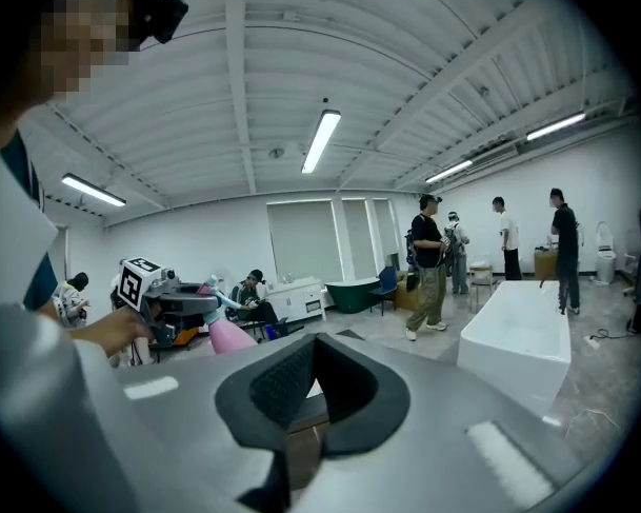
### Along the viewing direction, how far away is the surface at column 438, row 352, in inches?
58.9 inches

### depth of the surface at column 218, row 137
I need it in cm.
162.8 centimetres

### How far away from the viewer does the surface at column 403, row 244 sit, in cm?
471.0 centimetres

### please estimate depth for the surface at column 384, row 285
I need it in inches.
131.9 inches

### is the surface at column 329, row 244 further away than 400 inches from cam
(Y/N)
N

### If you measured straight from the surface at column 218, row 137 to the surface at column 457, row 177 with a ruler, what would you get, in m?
5.787 metres

